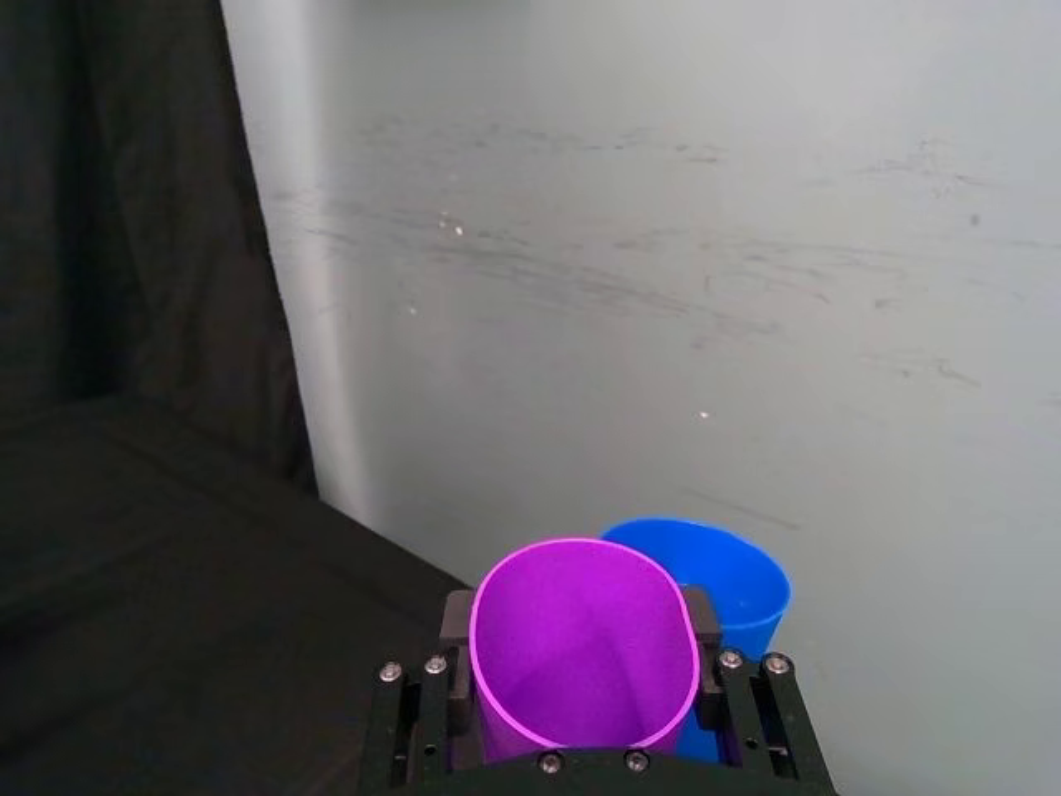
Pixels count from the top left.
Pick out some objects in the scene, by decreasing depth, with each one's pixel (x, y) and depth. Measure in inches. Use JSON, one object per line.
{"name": "black cloth", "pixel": [135, 259], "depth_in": 30.1}
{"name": "black cloth", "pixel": [178, 617], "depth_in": 17.0}

